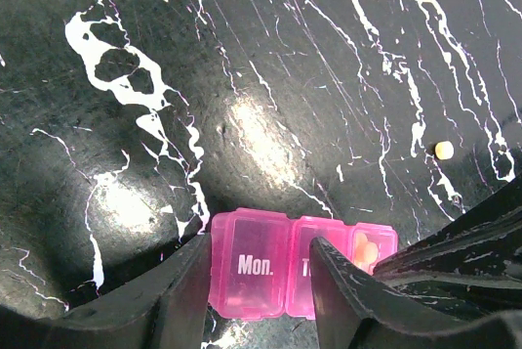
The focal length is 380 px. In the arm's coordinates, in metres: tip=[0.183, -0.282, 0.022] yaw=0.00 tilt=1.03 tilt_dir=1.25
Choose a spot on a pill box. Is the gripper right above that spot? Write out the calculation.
Pill box: at (261, 247)
Where the gripper would land: (258, 246)
Offset right in the image ≈ -0.003 m
Offset up in the image ≈ 0.000 m
Image right, in the arm's axes = (cos(yaw), sin(yaw)) = (cos(0.00), sin(0.00)) = (1.000, 0.000)
Image up, in the arm's axes = (-sin(yaw), cos(yaw)) = (0.000, 1.000)
Move = offset right × image right + offset up × image up = -0.003 × (1.000, 0.000) + 0.000 × (0.000, 1.000) = (-0.003, 0.000) m
New position = tip + move = (0.183, -0.282) + (-0.003, 0.000) = (0.180, -0.282) m
Length of the move = √((-0.003)² + 0.000²) = 0.003 m
Lined up (within 0.02 m)? 0.003 < 0.02, so yes
